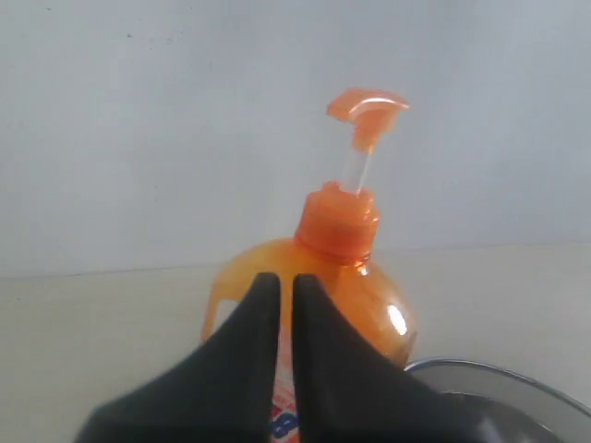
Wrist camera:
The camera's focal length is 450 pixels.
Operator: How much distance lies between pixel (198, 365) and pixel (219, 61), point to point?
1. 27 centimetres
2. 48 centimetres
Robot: 2
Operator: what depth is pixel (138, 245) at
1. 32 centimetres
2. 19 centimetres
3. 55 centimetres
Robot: 3
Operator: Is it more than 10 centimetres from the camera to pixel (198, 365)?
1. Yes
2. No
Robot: 2
